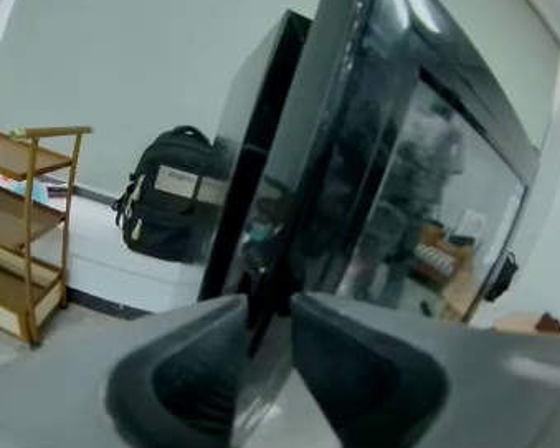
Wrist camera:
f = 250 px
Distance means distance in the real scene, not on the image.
* **distance the spot at (x=52, y=0) to the spot at (x=132, y=232):** 41.3 in
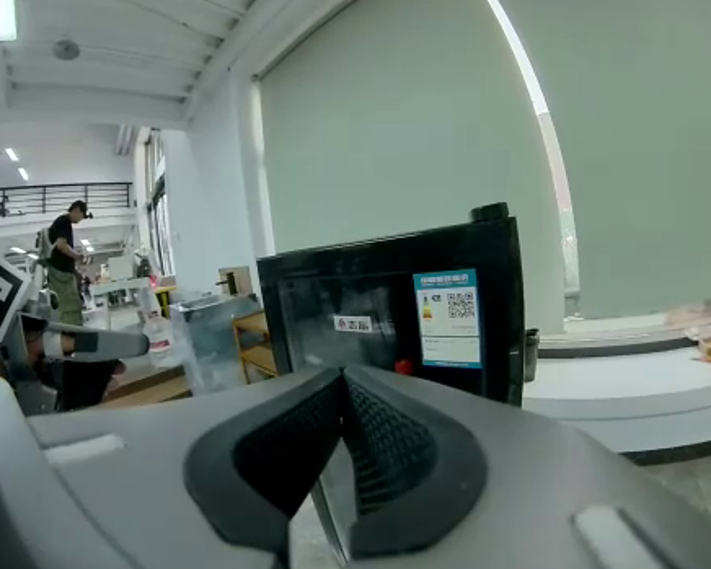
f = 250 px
* **distance the spot at (x=326, y=119) to the spot at (x=525, y=137):** 42.5 in
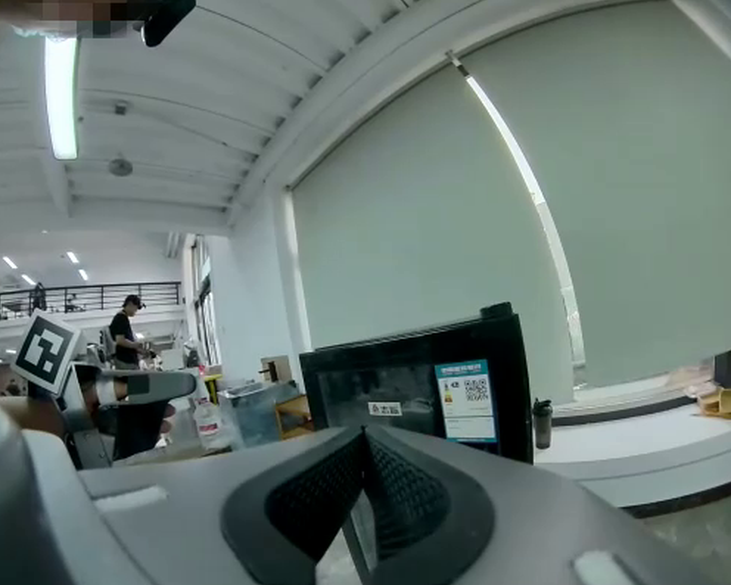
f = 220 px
* **distance the spot at (x=248, y=335) to the spot at (x=186, y=441):** 55.6 in
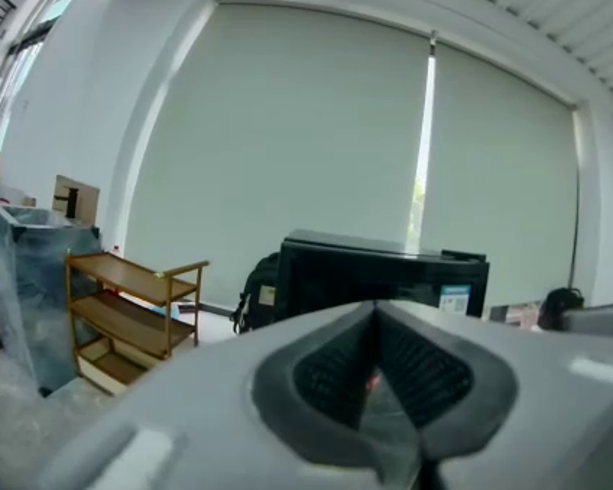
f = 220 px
* **distance the spot at (x=227, y=179) to the spot at (x=352, y=159):** 28.1 in
